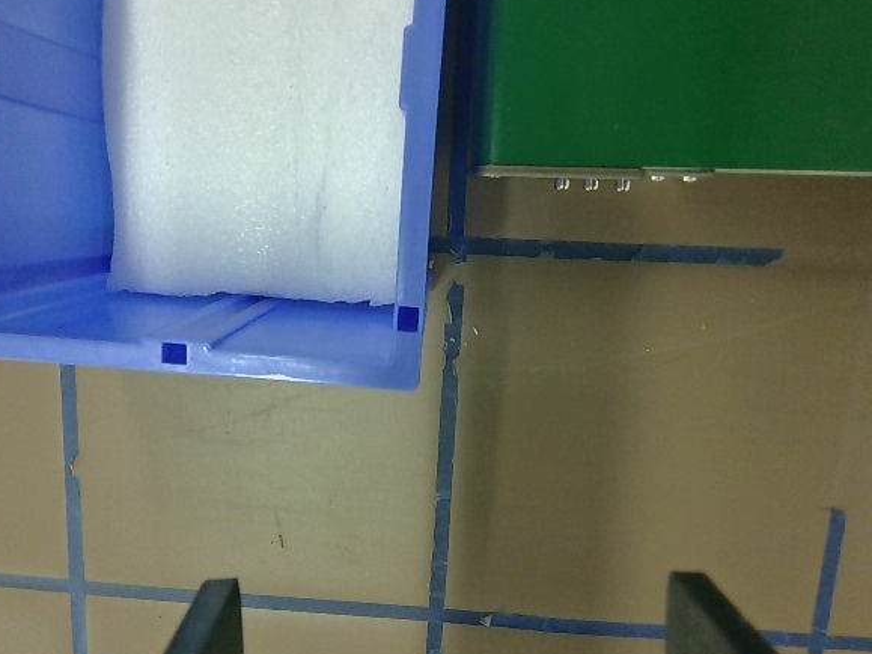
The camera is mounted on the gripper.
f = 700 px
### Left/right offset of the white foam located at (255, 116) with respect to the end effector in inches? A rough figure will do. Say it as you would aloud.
Left: three inches

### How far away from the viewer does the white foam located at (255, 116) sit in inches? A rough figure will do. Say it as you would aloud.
Fifteen inches

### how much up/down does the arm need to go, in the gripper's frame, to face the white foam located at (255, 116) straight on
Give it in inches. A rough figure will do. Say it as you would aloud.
Up: six inches

